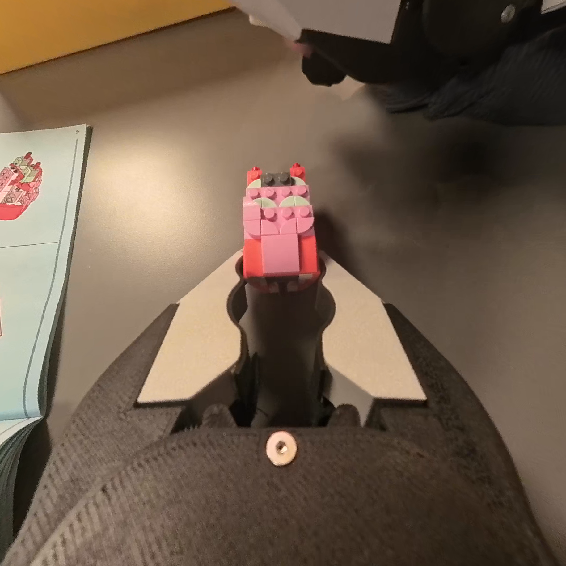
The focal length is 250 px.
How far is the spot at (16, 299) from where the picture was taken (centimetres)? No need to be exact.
15 centimetres.

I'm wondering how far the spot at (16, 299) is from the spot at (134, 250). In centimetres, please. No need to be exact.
7 centimetres.

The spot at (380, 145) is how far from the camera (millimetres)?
177 millimetres.

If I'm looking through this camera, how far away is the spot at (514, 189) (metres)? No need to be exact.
0.16 metres.

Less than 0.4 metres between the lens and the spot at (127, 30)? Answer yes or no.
Yes.

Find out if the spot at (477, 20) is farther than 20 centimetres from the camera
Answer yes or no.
No.

